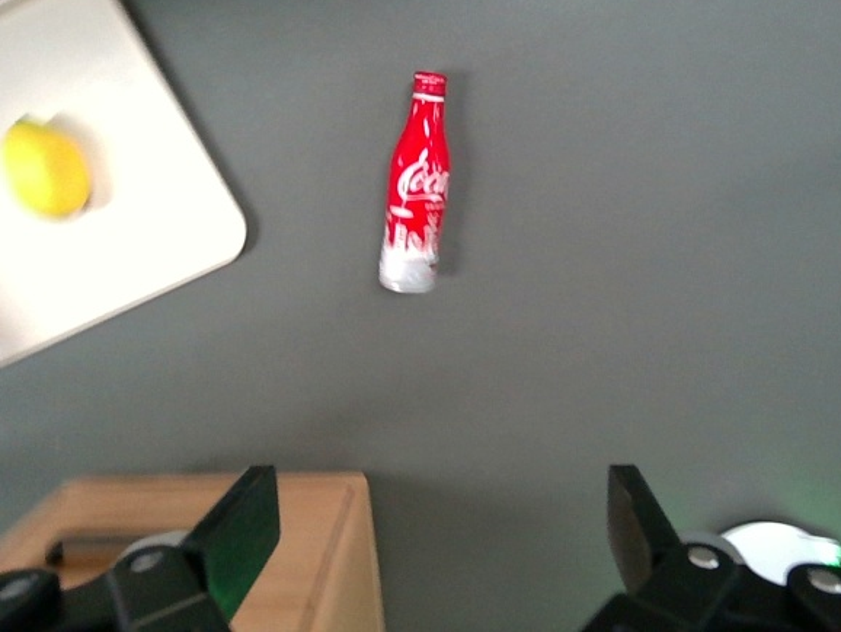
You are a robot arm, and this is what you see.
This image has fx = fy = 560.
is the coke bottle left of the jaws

Yep.

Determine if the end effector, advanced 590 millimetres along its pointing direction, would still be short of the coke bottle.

Nope.

